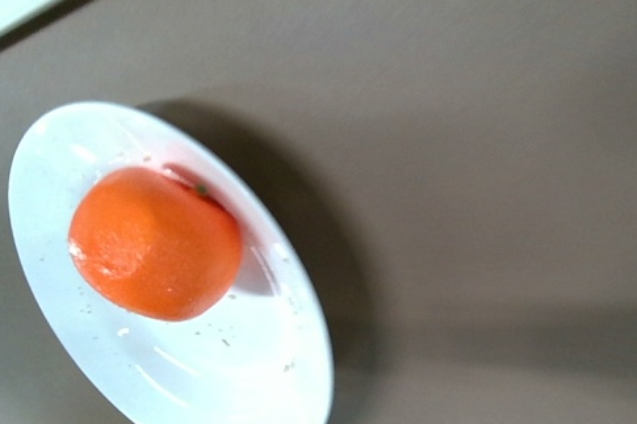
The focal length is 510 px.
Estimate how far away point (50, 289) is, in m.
0.331
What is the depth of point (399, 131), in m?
0.199
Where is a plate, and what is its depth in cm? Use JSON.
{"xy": [218, 386], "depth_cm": 31.9}
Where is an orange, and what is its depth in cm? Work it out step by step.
Location: (155, 244)
Opposite edges: (97, 183), (214, 304)
Span in pixels = sqrt((214 - 97)^2 + (304 - 183)^2) = 168 px
Actual span: about 7.2 cm
Distance = focal length * actual span / span in pixels = 510 * 7.2 / 168 = 21.9 cm
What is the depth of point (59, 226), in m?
0.303
